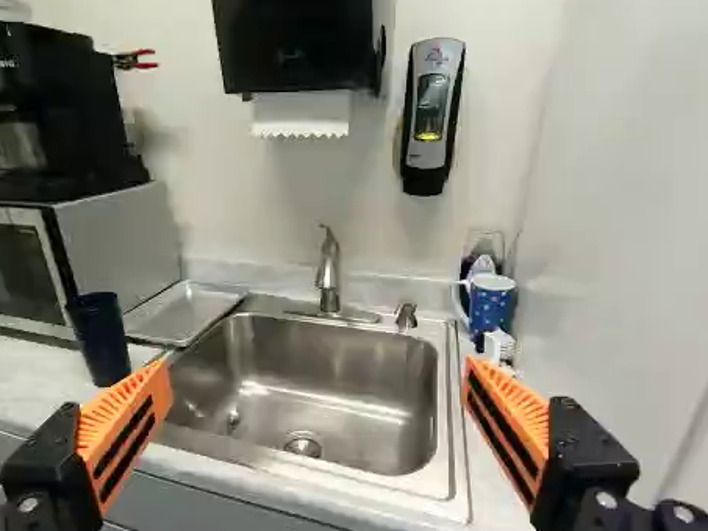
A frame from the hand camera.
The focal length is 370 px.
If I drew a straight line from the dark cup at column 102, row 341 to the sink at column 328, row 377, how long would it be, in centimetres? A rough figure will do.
52cm.

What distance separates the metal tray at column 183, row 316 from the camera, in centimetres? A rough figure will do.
91cm.

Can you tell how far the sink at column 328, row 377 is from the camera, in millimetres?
923mm.

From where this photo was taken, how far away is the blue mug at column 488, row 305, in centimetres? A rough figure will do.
79cm.

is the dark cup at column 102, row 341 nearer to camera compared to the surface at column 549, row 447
Nope.

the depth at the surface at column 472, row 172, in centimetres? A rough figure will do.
86cm.

